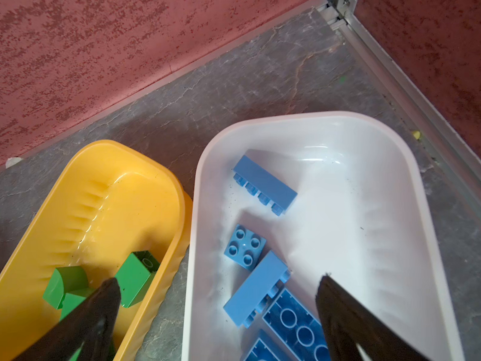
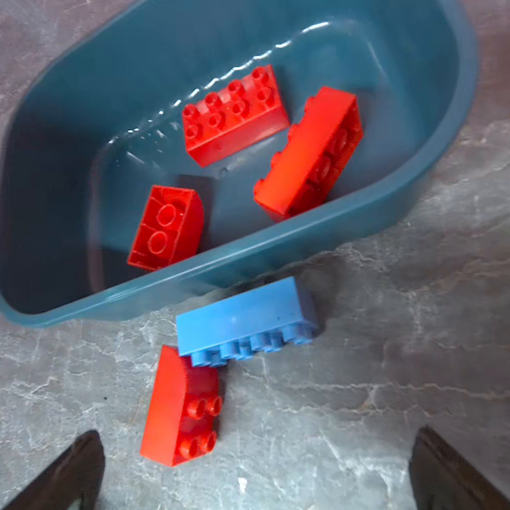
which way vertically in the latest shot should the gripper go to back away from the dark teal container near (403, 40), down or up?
Down.
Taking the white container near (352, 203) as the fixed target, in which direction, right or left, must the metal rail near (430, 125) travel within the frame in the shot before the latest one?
Left.
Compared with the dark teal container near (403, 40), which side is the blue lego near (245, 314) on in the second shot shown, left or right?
Left.
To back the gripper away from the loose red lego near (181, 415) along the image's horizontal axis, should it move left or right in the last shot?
Right.
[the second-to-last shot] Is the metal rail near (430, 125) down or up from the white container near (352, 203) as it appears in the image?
Up.
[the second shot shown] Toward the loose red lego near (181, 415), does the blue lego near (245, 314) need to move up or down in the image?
Down.
